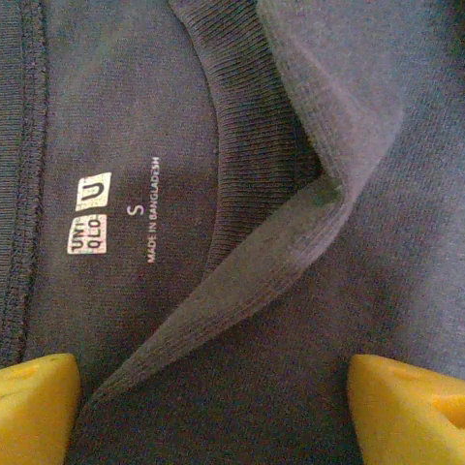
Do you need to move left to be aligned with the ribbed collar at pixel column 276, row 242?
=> No
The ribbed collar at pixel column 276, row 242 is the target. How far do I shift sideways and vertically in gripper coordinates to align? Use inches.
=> Move 0.6 in right and 1.3 in up.
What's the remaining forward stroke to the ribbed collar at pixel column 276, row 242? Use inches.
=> Close to 0.3 in.
